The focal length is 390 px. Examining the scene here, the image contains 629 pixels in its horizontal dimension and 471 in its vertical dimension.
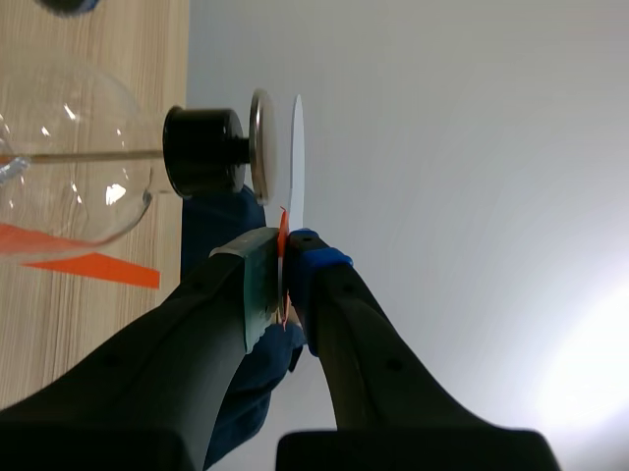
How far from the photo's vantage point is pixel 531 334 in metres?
1.186

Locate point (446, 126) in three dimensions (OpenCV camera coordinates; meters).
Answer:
(0.268, -0.229, 0.815)

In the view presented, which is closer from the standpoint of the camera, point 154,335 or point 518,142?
point 154,335

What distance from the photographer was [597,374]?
4.288ft

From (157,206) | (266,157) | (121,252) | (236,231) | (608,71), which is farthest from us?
(608,71)

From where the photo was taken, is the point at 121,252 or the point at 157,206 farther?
the point at 157,206

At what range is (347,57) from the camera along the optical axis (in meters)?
0.732

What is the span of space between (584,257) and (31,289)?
1188mm

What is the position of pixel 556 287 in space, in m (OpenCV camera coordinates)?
(0.669, 0.152, 1.078)

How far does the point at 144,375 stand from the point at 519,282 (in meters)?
1.166

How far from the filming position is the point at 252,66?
2.409 feet

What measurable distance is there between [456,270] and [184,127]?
3.242ft

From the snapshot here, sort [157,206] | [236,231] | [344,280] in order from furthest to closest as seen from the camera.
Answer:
1. [236,231]
2. [157,206]
3. [344,280]

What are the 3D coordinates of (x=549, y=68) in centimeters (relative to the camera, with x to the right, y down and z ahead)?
(45.9, -33.2, 76.1)

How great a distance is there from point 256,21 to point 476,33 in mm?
414

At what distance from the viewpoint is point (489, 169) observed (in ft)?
2.867

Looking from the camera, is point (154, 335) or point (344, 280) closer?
point (154, 335)

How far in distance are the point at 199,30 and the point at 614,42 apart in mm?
797

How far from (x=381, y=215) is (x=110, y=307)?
2.327 ft

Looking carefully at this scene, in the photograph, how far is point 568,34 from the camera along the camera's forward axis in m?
0.730

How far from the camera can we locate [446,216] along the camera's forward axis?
94.0 cm

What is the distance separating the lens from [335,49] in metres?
0.723

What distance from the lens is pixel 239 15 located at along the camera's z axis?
2.245 ft
